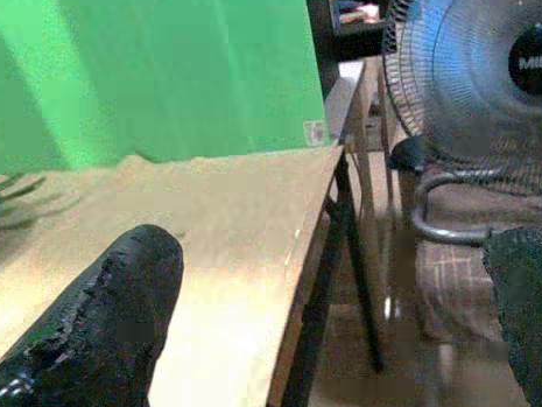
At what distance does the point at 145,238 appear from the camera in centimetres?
9.4

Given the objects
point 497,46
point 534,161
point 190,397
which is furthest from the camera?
point 534,161

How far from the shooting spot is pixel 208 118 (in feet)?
1.601

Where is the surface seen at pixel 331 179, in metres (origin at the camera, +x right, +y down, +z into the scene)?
(0.052, -0.020, 0.404)

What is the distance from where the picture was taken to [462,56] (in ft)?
2.062

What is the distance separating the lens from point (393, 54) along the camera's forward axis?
2.250ft

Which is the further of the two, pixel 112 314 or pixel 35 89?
pixel 35 89

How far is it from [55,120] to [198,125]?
173mm

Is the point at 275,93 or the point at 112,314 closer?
the point at 112,314

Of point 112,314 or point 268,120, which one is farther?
point 268,120

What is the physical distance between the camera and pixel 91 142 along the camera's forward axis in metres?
0.544

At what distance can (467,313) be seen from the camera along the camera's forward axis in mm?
603

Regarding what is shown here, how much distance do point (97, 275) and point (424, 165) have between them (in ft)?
2.580

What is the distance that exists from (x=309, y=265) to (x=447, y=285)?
379mm

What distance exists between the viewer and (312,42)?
422mm

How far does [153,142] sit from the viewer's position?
1.709 ft

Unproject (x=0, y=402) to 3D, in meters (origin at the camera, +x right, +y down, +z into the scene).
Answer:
(-0.031, 0.023, 0.056)

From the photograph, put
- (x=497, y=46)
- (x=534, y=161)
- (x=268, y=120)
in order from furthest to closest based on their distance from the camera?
(x=534, y=161), (x=497, y=46), (x=268, y=120)

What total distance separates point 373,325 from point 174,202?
605 mm

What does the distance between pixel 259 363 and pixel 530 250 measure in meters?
0.178

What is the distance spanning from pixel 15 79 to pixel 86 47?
10.4 cm

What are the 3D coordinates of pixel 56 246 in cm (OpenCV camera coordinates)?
(-17.7, 3.6, 40.1)

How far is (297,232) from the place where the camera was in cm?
33.7
